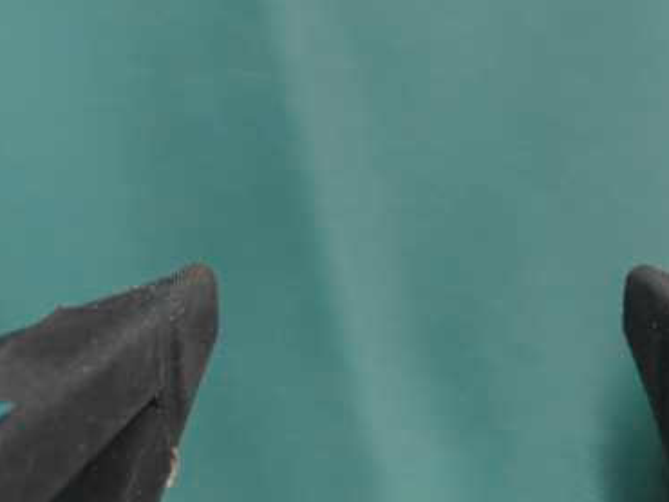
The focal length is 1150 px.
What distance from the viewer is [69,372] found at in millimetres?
117

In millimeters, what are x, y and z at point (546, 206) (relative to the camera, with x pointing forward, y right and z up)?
(228, 42, 9)

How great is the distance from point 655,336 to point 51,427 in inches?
3.13

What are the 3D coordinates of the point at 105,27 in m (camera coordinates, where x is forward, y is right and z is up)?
(0.233, -0.046, 0.045)

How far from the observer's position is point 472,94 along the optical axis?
23.0 centimetres

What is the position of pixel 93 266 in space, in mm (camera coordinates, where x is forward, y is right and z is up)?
(230, -48, -3)

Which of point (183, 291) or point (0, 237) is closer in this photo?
point (183, 291)

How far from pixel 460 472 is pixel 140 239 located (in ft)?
0.257

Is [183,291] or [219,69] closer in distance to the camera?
[183,291]

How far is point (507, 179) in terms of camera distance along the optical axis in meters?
0.229

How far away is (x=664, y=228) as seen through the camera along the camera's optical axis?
227 mm

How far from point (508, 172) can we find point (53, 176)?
91 millimetres

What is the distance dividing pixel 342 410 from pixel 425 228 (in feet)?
0.130

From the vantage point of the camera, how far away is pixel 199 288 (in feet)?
0.519

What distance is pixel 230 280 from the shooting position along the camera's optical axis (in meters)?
0.229

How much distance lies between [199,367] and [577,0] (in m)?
0.118

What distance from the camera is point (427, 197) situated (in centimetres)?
22.9

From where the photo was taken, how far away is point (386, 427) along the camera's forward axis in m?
0.226

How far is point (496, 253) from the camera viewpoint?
228mm
